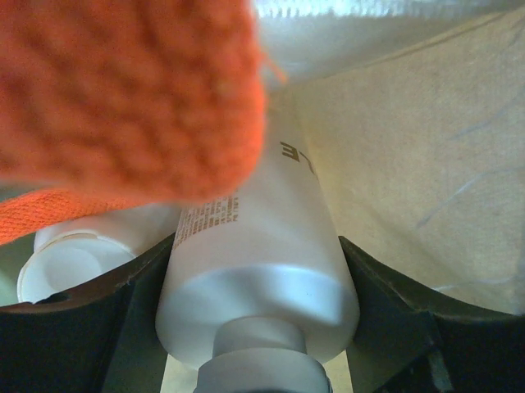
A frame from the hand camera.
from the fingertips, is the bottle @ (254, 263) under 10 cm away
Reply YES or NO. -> YES
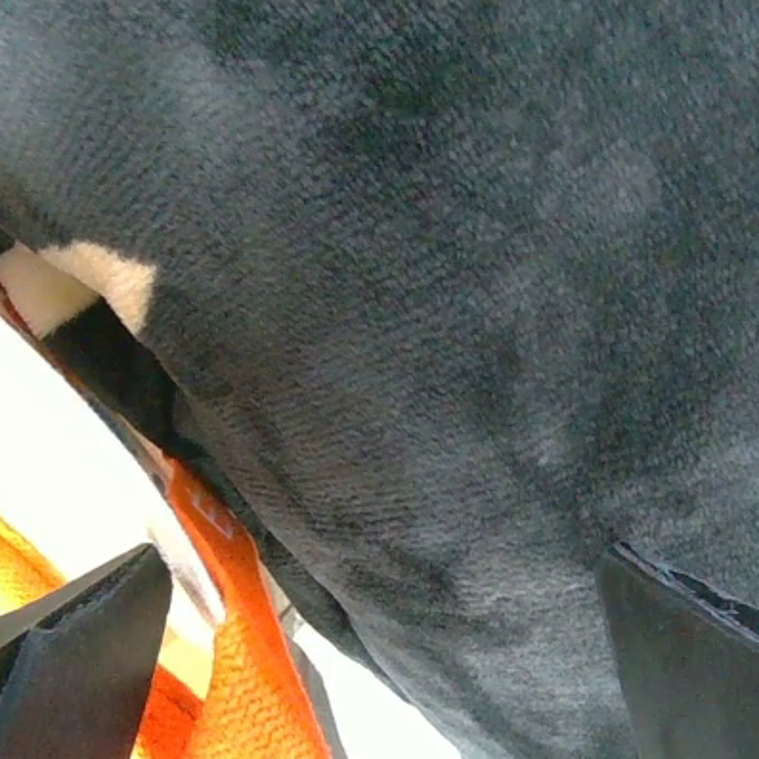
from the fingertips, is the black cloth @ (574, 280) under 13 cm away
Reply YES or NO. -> YES
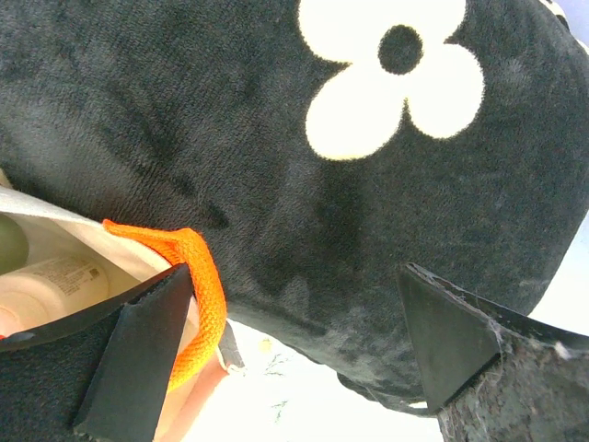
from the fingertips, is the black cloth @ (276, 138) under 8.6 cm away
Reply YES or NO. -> YES
